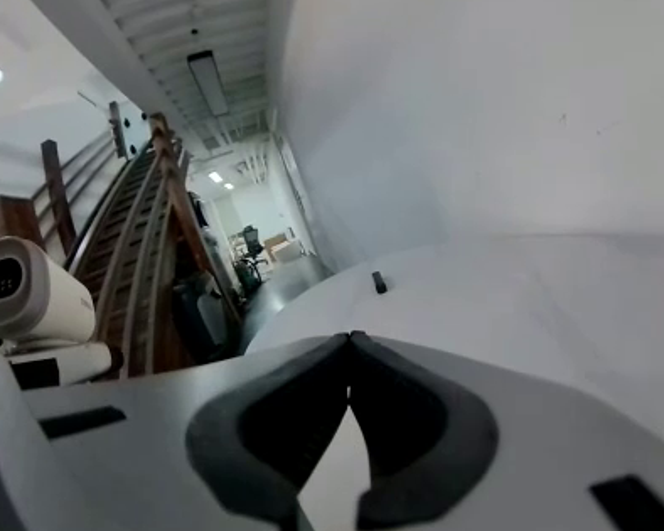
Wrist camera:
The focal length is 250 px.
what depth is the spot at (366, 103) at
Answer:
80.9 centimetres.
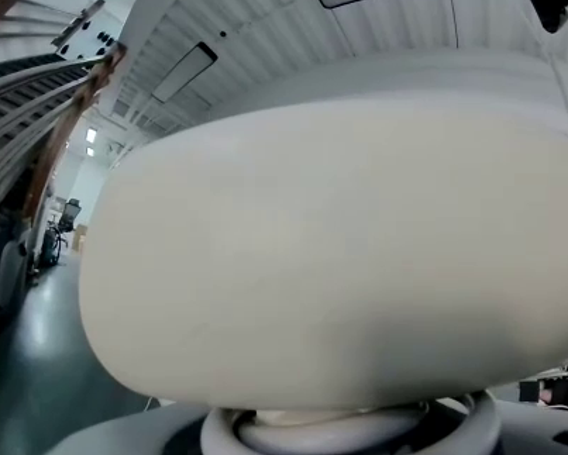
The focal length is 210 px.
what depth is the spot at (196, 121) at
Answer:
273.0 centimetres.
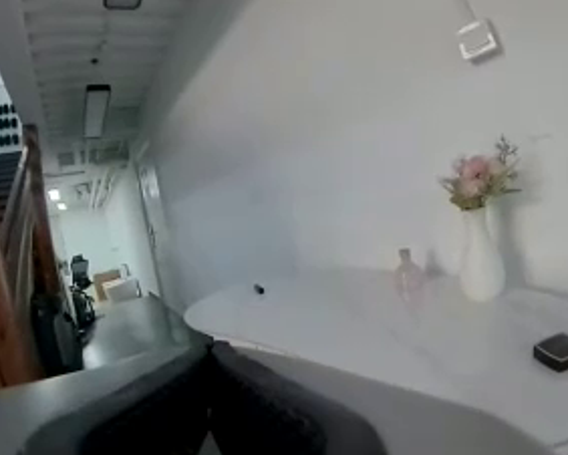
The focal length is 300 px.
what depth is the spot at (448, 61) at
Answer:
71.5 centimetres.
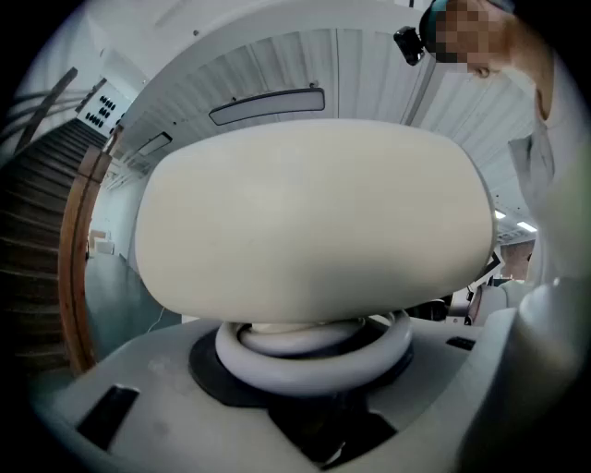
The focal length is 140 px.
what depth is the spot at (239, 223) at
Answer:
5.5 centimetres.
